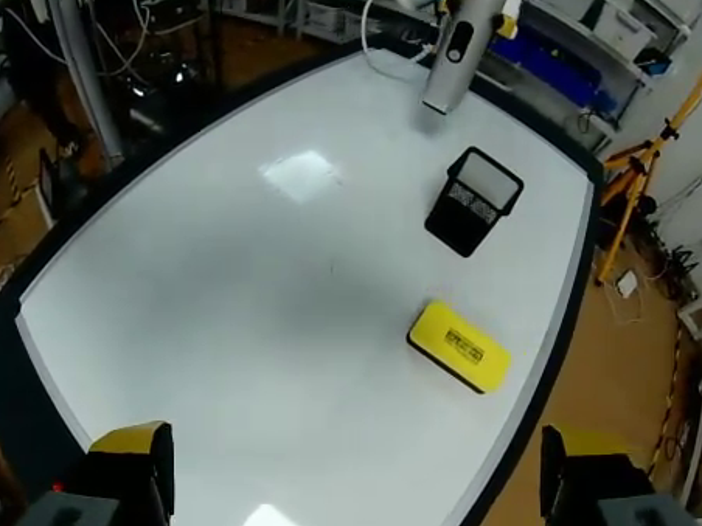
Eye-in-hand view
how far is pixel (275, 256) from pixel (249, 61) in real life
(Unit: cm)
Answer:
228.3 cm
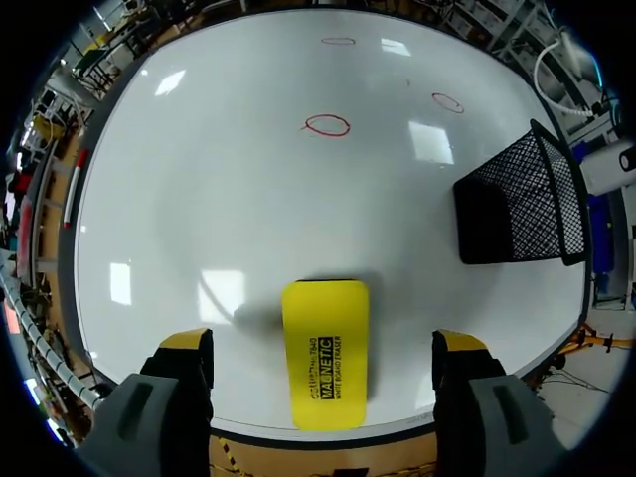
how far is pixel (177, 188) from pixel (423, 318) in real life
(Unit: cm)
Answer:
22.6 cm
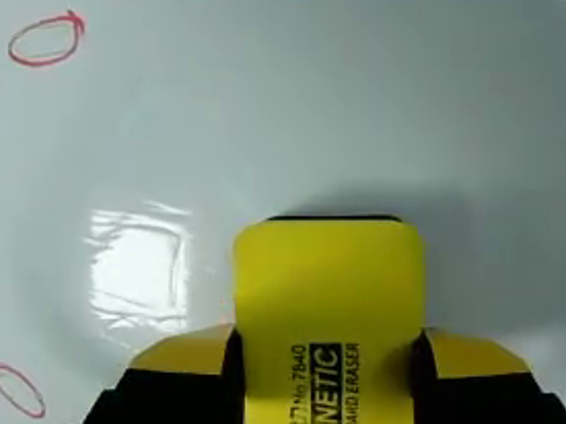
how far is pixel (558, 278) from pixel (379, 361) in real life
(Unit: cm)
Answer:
7.1 cm
